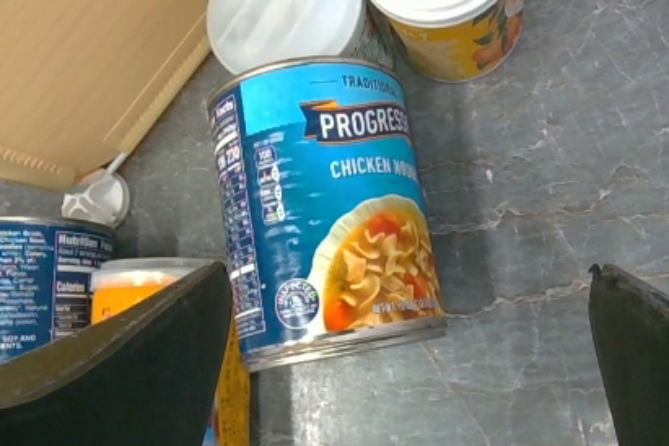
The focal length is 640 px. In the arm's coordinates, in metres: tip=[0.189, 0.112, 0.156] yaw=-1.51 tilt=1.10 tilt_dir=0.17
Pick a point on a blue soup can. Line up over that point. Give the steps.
Blue soup can: at (329, 249)
Spot straight below the gripper: (476, 315)
Error right in the image ≈ -0.043 m
Error up in the image ≈ 0.020 m
Image right, in the arm's axes = (cos(yaw), sin(yaw)) = (cos(-1.51), sin(-1.51)) = (0.061, -0.998)
Image up, in the arm's axes = (-sin(yaw), cos(yaw)) = (0.998, 0.061)
Move = error right × image right + error up × image up = -0.043 × (0.061, -0.998) + 0.020 × (0.998, 0.061) = (0.017, 0.044) m
New position = tip + move = (0.189, 0.112) + (0.017, 0.044) = (0.206, 0.156) m
Distance to move = √(0.017² + 0.044²) = 0.047 m
Lined up before moving (within 0.02 m)? 0.047 ≥ 0.02, so no
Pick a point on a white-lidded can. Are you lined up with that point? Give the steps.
White-lidded can: at (287, 0)
Spot straight below the gripper: (476, 315)
Error right in the image ≈ -0.068 m
Error up in the image ≈ 0.125 m
Image right, in the arm's axes = (cos(yaw), sin(yaw)) = (cos(-1.51), sin(-1.51)) = (0.061, -0.998)
Image up, in the arm's axes = (-sin(yaw), cos(yaw)) = (0.998, 0.061)
Move = error right × image right + error up × image up = -0.068 × (0.061, -0.998) + 0.125 × (0.998, 0.061) = (0.121, 0.075) m
New position = tip + move = (0.189, 0.112) + (0.121, 0.075) = (0.310, 0.187) m
Distance to move = √(0.121² + 0.075²) = 0.142 m
Lined up (within 0.02 m)? 0.142 ≥ 0.02, so no
